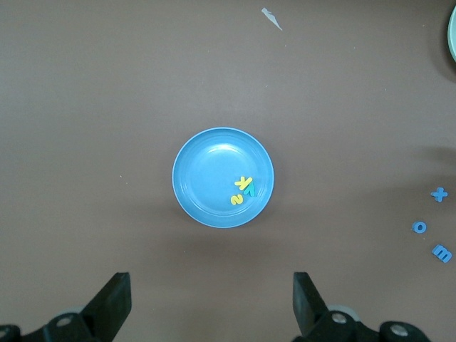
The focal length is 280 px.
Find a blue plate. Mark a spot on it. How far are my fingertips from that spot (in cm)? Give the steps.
Where the fingertips would meet: at (212, 278), depth ≈ 16.4 cm
Blue plate: at (222, 170), depth ≈ 55.2 cm
Forward = object depth − fingertip depth = 55.2 − 16.4 = 38.8 cm
Right of the fingertips ≈ -0.5 cm
Down from the fingertips ≈ -6.9 cm
Straight-line distance = √(forward² + right² + down²) = √(38.8² + (-0.5)² + (-6.9)²) = 39.4 cm
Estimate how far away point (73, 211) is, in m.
0.566
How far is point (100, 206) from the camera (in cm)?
56.5
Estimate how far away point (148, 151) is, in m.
0.553
